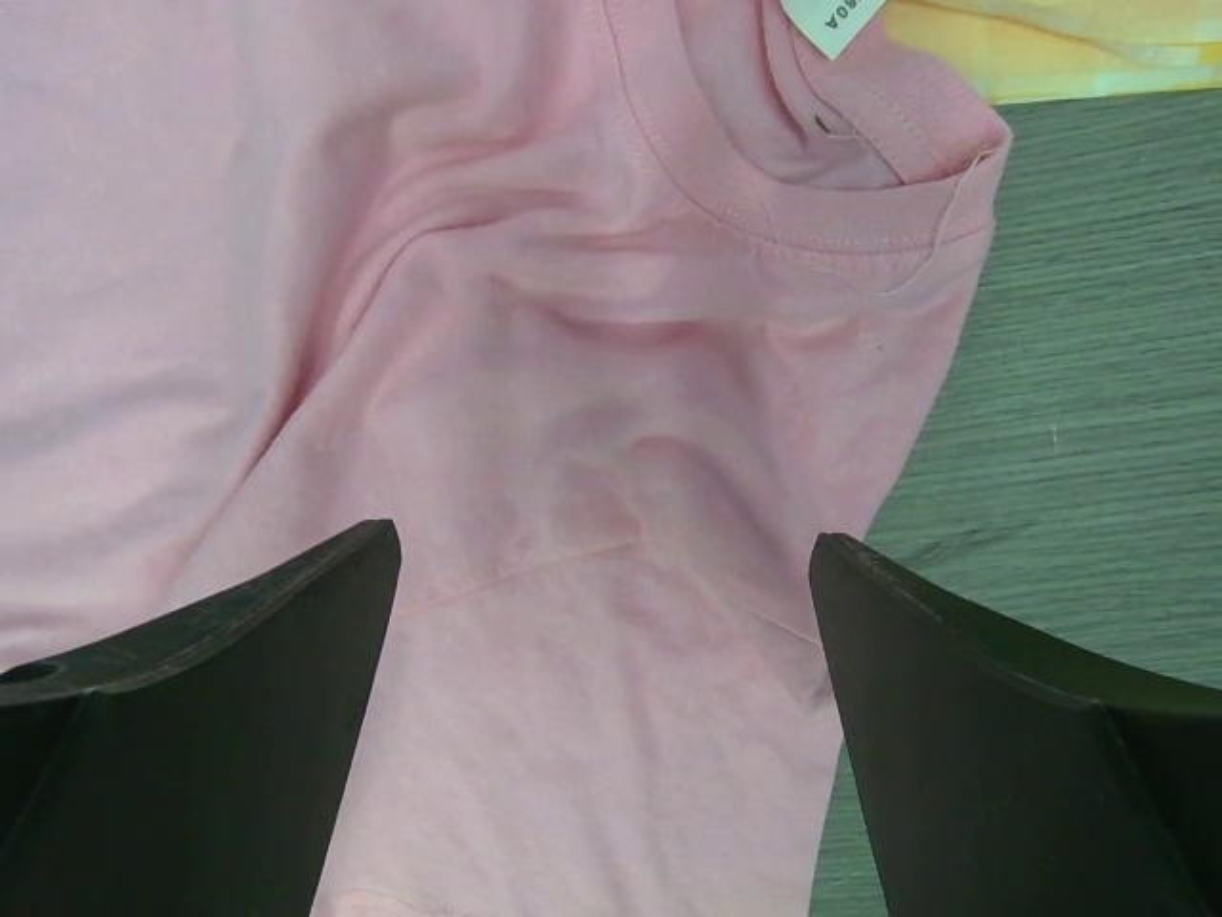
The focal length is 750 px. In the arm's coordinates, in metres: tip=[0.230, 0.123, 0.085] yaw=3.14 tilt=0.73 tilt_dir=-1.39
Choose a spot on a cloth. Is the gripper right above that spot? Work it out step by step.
Cloth: pixel (1020, 48)
Going straight down, the gripper lands at: (644, 481)
Offset right in the picture ~ 0.092 m
Offset up in the picture ~ 0.113 m
Picture right, in the arm's axes = (cos(yaw), sin(yaw)) = (cos(3.14), sin(3.14)) = (-1.000, 0.002)
Picture up, in the arm's axes = (-sin(yaw), cos(yaw)) = (-0.002, -1.000)
Move = offset right * picture right + offset up * picture up = 0.092 * (-1.000, 0.002) + 0.113 * (-0.002, -1.000) = (-0.092, -0.113) m
Target = tip + move = (0.230, 0.123) + (-0.092, -0.113) = (0.138, 0.010) m
Length of the move = sqrt((-0.092)**2 + (-0.113)**2) = 0.146 m
Lined up (within 0.02 m)? 0.146 >= 0.02, so no
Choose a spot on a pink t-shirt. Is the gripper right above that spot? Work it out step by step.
Pink t-shirt: pixel (575, 287)
Going straight down, the gripper lands at: (644, 481)
Offset right in the picture ~ -0.021 m
Offset up in the picture ~ 0.056 m
Picture right, in the arm's axes = (cos(yaw), sin(yaw)) = (cos(3.14), sin(3.14)) = (-1.000, 0.002)
Picture up, in the arm's axes = (-sin(yaw), cos(yaw)) = (-0.002, -1.000)
Move = offset right * picture right + offset up * picture up = -0.021 * (-1.000, 0.002) + 0.056 * (-0.002, -1.000) = (0.021, -0.056) m
Target = tip + move = (0.230, 0.123) + (0.021, -0.056) = (0.251, 0.067) m
Length of the move = sqrt(0.021**2 + (-0.056)**2) = 0.060 m
Lined up (within 0.02 m)? 0.060 >= 0.02, so no
